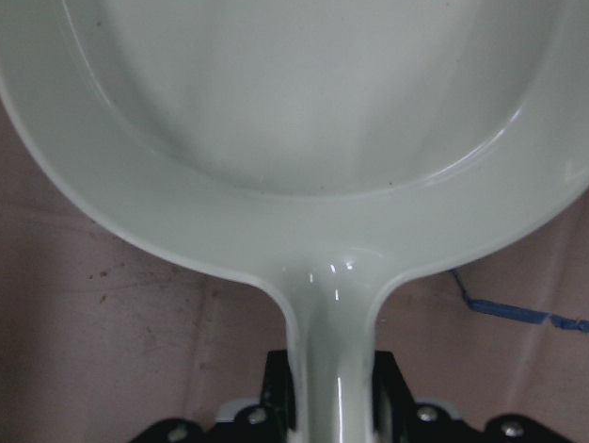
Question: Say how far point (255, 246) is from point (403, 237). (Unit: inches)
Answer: 2.2 in

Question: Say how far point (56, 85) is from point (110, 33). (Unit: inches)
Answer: 1.3 in

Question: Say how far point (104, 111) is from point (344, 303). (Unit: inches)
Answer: 4.9 in

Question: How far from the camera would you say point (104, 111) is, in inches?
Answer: 7.1 in

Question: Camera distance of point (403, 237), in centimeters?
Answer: 16.4 cm

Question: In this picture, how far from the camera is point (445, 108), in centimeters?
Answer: 18.8 cm

